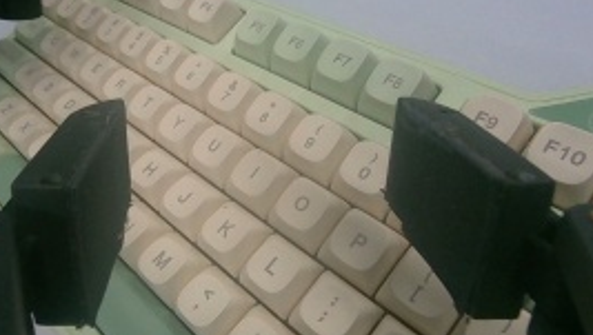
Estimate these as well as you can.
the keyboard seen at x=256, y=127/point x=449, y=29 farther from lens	point x=449, y=29
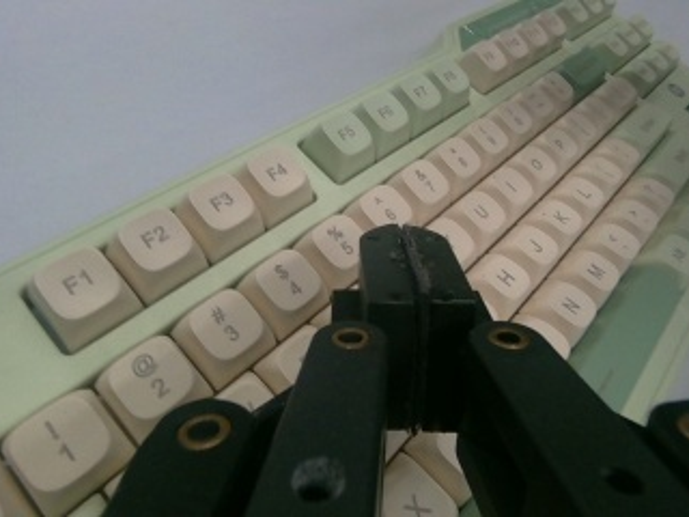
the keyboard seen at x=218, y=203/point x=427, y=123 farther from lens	point x=427, y=123
